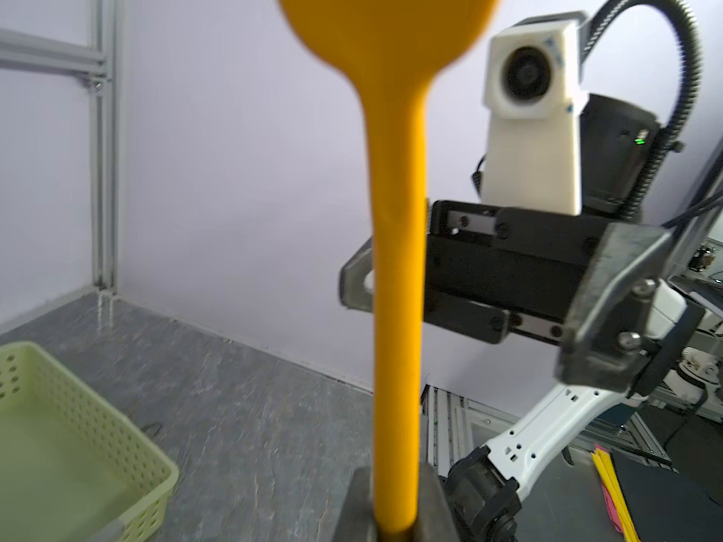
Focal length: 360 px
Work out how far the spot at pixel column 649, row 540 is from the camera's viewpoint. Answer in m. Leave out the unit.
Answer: 0.545
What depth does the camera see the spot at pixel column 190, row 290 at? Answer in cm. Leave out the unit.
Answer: 79.5
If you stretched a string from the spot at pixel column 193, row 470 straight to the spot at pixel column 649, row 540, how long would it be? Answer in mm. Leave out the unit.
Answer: 707
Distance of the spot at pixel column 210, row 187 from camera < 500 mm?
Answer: nope
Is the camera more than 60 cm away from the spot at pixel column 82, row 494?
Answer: nope
